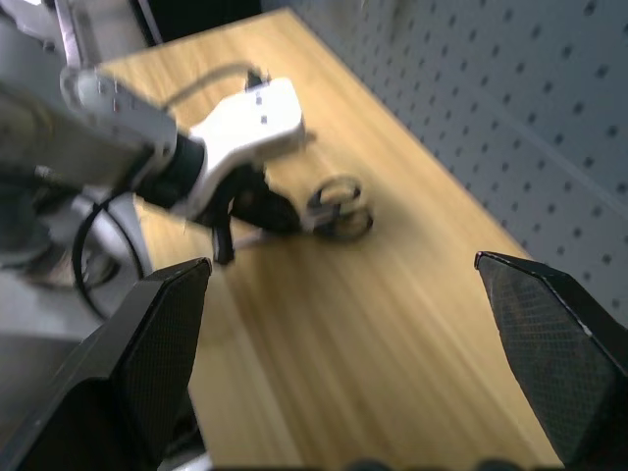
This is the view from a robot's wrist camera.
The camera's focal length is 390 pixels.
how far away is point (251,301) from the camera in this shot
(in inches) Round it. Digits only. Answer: 13
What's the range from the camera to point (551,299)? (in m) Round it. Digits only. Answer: 0.07
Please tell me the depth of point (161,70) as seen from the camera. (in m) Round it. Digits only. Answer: 0.52
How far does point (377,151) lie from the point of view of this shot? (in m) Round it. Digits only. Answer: 0.41
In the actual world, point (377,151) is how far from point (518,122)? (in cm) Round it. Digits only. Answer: 15
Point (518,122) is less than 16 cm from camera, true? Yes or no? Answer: no
